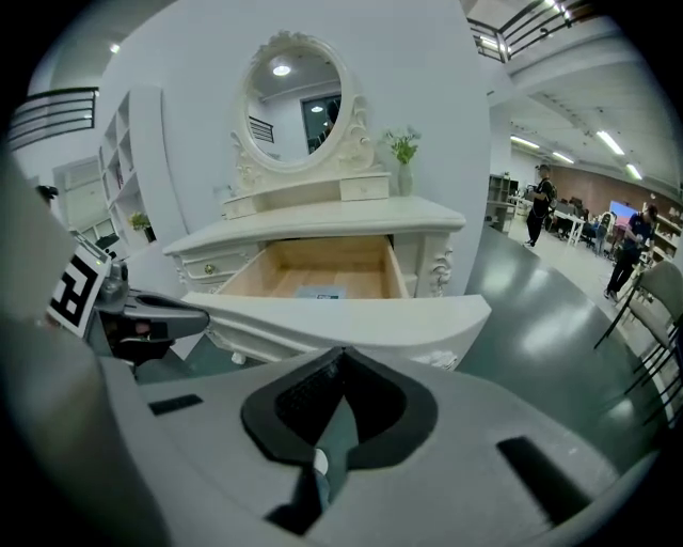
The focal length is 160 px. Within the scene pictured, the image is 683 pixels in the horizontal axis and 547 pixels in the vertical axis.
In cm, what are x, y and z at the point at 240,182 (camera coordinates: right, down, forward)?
(-51.5, -42.2, 64.7)

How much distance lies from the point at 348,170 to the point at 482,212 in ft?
2.30

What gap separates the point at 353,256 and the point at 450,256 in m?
0.24

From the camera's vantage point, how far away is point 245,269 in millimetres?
309

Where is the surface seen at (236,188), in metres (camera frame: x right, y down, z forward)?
(-0.554, -0.404, 0.670)

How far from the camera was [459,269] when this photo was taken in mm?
810

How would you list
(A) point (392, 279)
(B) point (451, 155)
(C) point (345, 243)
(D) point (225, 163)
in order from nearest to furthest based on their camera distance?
(A) point (392, 279), (C) point (345, 243), (B) point (451, 155), (D) point (225, 163)

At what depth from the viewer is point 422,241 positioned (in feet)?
1.11

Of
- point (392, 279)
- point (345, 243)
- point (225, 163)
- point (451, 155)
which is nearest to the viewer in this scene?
point (392, 279)

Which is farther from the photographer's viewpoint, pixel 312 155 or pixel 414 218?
pixel 312 155

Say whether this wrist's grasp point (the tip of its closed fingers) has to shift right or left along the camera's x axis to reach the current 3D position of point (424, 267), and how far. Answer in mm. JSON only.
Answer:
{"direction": "right", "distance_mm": 194}

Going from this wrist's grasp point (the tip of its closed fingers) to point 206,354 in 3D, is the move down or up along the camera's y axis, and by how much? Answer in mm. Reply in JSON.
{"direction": "down", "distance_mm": 514}

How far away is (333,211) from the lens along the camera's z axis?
0.42 meters

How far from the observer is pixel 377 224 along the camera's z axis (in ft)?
0.96

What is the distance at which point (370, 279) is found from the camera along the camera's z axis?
362 mm

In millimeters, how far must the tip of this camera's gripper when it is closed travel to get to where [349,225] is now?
236

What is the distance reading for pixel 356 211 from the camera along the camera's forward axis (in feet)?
1.25

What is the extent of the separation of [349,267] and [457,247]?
2.231 feet

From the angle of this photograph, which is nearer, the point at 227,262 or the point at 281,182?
the point at 227,262

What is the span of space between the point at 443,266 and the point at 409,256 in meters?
0.08

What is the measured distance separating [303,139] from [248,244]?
54.3 cm

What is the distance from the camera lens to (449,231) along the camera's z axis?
0.29m

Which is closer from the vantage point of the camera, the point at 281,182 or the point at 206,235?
the point at 206,235

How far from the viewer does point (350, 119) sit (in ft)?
1.61

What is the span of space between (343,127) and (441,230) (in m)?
0.56

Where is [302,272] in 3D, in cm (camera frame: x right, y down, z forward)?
(-11.3, 1.3, 41.3)

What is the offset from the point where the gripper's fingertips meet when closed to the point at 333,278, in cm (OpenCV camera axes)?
(-2.2, -2.9, 27.2)
